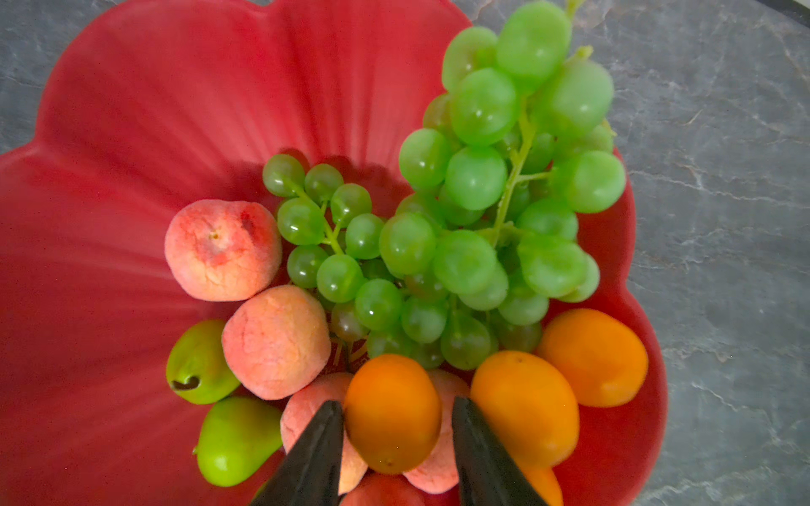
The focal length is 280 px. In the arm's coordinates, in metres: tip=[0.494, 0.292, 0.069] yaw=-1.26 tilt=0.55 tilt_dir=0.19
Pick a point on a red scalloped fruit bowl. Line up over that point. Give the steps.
Red scalloped fruit bowl: at (175, 110)
Spot straight below the gripper: (398, 414)
Offset right in the picture ≈ -0.088 m
Offset up in the picture ≈ 0.103 m
Picture right, in the arm's axes = (cos(yaw), sin(yaw)) = (cos(-1.26), sin(-1.26)) = (0.306, -0.952)
Picture up, in the arm's axes = (-sin(yaw), cos(yaw)) = (0.952, 0.306)
Move = offset right · picture right + offset up · picture up = -0.088 · (0.306, -0.952) + 0.103 · (0.952, 0.306) = (0.071, 0.115) m
Goal = tip + move = (0.494, 0.292) + (0.071, 0.115) = (0.565, 0.407) m
Length of the move = √(0.071² + 0.115²) = 0.135 m
Lined up to begin with (within 0.02 m)? 0.135 ≥ 0.02, so no
